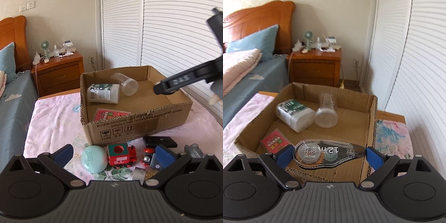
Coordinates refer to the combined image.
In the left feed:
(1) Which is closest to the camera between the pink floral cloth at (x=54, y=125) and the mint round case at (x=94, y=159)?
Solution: That would be the mint round case.
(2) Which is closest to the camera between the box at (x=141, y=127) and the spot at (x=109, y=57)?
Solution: That would be the box at (x=141, y=127).
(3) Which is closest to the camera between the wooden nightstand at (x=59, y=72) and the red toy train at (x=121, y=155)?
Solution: That would be the red toy train.
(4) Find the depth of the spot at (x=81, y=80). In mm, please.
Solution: That's 355 millimeters.
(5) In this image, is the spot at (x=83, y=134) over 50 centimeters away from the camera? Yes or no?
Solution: No
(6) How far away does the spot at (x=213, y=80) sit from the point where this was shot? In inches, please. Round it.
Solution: Looks like 5 inches.
